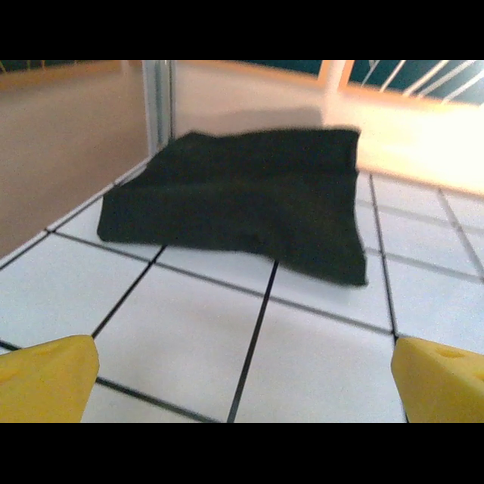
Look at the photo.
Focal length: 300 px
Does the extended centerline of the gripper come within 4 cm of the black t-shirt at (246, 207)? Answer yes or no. Yes
